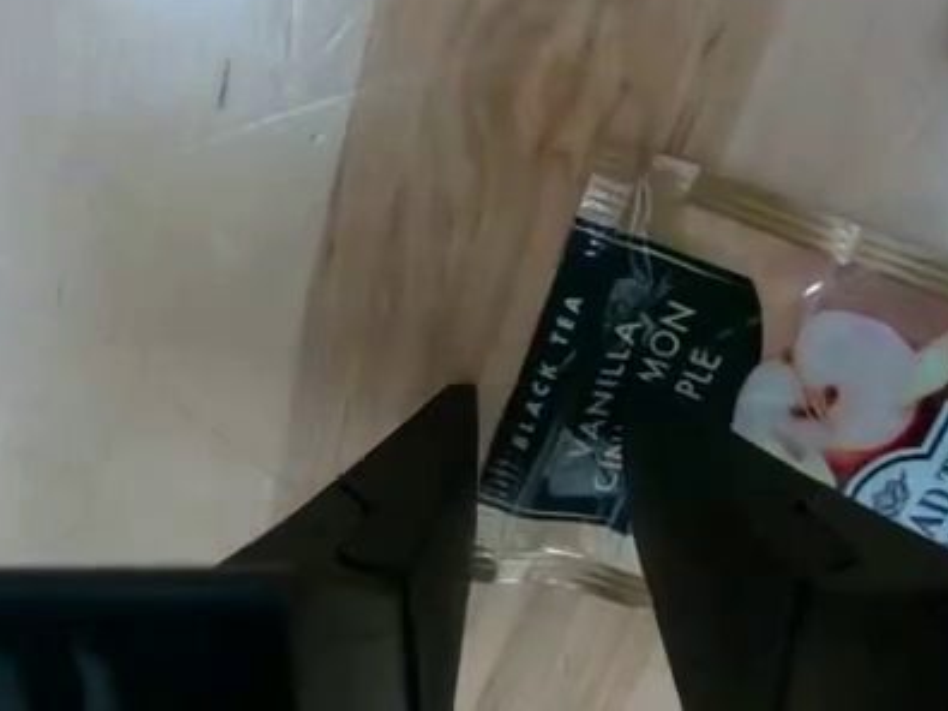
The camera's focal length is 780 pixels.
If this photo were printed as a transparency, would the beige tea packet @ (930, 385) appear on the left or right when viewed face-down?
=> Left.
Which way, right or left, should the beige tea packet @ (930, 385) be pushed, as seen from the camera, to bring it to the middle of the picture?
=> Left.
Starting from the centre of the picture, which direction leads toward the dark label @ (654, 315), left or right?
=> Right.
